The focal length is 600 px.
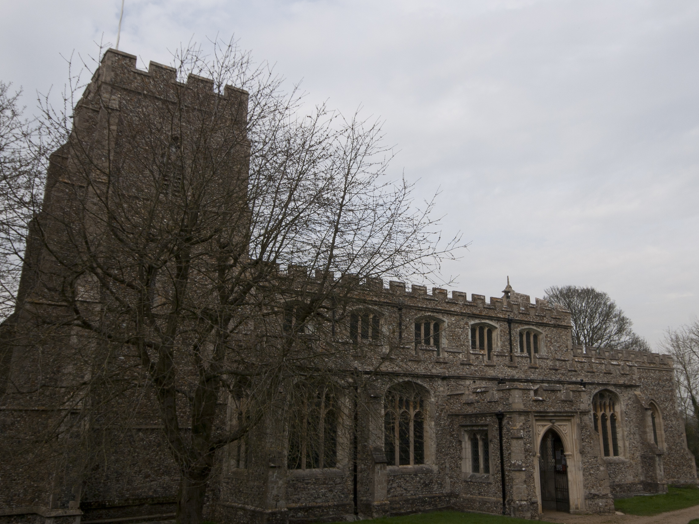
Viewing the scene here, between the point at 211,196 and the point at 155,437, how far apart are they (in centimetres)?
751

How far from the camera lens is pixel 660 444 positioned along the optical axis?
77.3 ft

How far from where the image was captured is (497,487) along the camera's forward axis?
53.0ft

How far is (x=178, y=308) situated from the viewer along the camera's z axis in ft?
32.1

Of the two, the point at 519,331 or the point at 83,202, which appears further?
the point at 519,331

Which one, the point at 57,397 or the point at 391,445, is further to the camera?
the point at 391,445

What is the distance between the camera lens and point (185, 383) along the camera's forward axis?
14.3 metres

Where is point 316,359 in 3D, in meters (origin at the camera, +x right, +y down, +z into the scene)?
(-0.55, 1.73, 10.75)

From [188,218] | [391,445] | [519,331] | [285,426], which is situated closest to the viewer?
[188,218]

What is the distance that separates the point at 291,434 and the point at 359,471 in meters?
2.56

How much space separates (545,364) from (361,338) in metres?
8.61

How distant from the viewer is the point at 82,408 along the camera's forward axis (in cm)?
1063

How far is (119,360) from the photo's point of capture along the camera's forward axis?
11.9m

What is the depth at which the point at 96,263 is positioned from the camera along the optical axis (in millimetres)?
9597

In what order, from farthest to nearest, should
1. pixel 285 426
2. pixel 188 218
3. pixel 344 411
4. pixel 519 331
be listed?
pixel 519 331, pixel 344 411, pixel 285 426, pixel 188 218

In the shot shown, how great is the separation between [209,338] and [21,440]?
17.3 feet

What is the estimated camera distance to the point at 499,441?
53.7 ft

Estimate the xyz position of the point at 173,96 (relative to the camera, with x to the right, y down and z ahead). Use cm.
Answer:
(-449, -430, 1576)

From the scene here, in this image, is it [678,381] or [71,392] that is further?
[678,381]

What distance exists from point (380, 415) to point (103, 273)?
30.8ft

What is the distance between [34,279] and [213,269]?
3734mm

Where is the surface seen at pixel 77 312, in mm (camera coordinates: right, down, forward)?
(-4274, 796, 9937)

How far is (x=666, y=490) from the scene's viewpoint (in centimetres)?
2064
